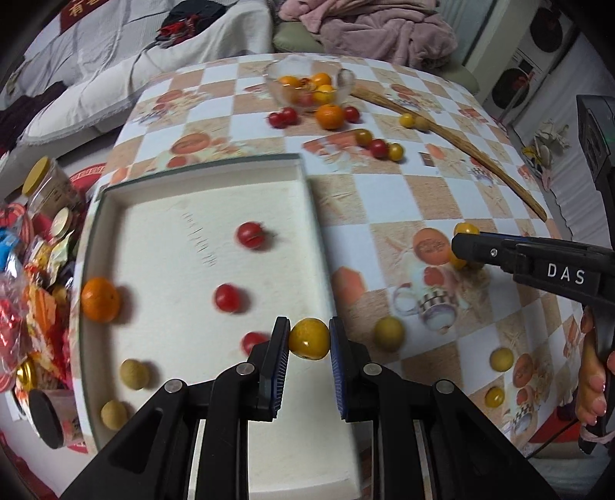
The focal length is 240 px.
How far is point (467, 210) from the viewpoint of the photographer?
0.810ft

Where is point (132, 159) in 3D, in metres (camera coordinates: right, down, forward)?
(-0.231, -0.135, 0.223)

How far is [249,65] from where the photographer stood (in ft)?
1.041

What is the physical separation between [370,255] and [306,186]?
8.2cm

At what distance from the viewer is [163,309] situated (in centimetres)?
16.6

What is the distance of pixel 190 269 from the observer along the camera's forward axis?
182 millimetres

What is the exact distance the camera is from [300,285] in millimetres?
188

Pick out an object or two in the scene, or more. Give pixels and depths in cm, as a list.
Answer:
- long wooden stick (472, 152): 28.7 cm
- yellow tomato (309, 339): 10.8 cm
- white tray (184, 215): 19.9 cm

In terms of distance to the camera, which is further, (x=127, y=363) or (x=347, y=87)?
(x=347, y=87)

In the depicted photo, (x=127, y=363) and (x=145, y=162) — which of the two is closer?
(x=127, y=363)

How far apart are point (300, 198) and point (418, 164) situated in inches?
6.63

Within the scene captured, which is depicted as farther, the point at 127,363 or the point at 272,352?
the point at 127,363

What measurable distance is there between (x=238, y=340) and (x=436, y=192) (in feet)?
0.869

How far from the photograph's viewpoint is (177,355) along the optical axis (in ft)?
0.509

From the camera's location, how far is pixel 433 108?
33.7cm

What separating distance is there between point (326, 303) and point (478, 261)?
11.0cm

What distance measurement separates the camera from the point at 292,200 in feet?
0.711

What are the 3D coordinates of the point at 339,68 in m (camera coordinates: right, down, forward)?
(0.045, -0.292, 0.266)
